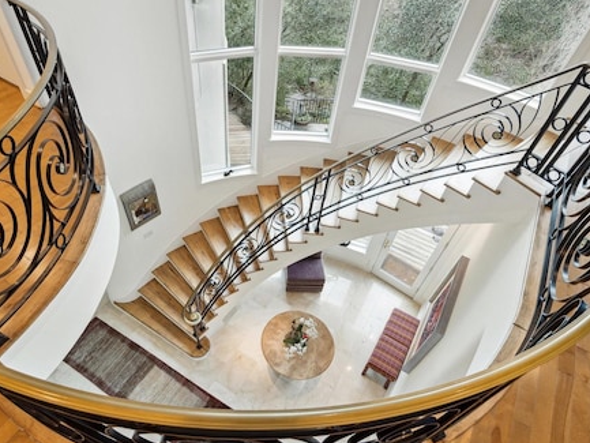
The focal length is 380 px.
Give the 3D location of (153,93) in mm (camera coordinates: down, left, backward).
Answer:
(-1490, 1672, -4327)

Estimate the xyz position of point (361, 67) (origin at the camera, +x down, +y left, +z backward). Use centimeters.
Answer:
(-199, -83, -515)

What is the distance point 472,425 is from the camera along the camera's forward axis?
1785 mm

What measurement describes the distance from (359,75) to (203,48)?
206cm

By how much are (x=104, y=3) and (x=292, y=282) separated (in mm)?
4803

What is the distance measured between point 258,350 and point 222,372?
662 millimetres

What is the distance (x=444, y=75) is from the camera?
502cm

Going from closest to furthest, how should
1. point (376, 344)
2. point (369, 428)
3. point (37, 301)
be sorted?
point (369, 428)
point (37, 301)
point (376, 344)

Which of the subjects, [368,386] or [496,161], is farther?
[368,386]

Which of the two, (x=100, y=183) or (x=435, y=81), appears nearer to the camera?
(x=100, y=183)

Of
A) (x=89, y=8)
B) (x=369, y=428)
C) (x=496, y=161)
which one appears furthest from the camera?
(x=496, y=161)

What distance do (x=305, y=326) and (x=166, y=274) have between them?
229 cm

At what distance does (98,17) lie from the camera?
3.44 meters

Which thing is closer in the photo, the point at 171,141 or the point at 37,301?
the point at 37,301

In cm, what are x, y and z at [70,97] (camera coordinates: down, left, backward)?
(-75, 137, -220)

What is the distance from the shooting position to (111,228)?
2573 mm

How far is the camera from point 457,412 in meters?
1.45

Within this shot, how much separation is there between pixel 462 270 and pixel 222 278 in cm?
319

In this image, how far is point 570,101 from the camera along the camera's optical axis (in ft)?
14.9

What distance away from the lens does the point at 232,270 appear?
17.9 ft

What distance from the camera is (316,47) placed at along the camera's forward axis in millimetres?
5036

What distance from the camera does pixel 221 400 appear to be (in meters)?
5.15

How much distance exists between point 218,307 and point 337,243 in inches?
77.8
